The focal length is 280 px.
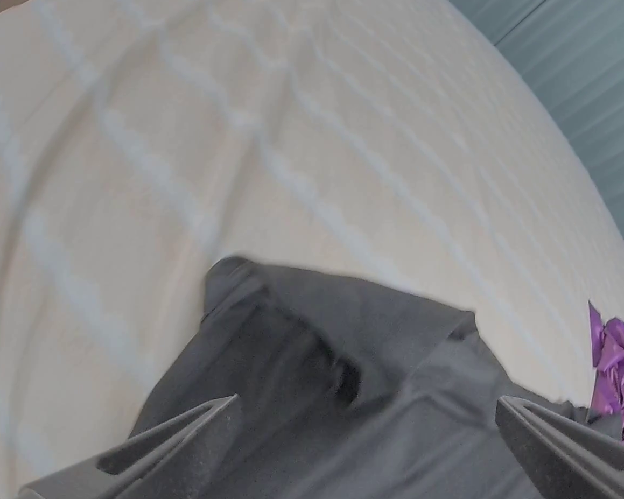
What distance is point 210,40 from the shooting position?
0.222 metres

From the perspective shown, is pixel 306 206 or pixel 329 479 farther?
pixel 306 206

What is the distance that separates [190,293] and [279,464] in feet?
0.335

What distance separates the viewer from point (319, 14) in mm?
309

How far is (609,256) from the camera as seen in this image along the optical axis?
1.764 feet

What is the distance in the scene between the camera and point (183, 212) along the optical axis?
0.535 feet

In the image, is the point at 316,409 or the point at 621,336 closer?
the point at 316,409

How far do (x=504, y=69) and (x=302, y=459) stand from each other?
41.88 inches

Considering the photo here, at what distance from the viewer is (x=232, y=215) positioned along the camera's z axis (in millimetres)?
174

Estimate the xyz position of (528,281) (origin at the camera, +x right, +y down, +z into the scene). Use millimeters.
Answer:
(267, 37, 281)

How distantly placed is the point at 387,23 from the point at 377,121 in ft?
0.969

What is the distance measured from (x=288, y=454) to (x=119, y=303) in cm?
11.8

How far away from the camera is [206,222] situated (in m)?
0.166

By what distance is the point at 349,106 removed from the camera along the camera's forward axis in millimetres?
259

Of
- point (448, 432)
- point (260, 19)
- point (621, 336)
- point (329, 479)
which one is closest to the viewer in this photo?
point (329, 479)

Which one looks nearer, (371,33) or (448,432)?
(448,432)

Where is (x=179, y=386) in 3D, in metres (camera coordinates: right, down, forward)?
(-0.067, 0.065, 0.125)

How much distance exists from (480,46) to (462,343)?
907mm

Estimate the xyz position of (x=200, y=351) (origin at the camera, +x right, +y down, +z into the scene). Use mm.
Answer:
(-58, 50, 135)

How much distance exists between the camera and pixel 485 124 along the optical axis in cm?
39.1

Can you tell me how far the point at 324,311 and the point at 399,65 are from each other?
36.1 cm

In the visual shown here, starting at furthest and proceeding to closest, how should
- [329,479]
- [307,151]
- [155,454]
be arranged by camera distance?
[307,151], [329,479], [155,454]

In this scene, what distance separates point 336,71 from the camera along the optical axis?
0.273m
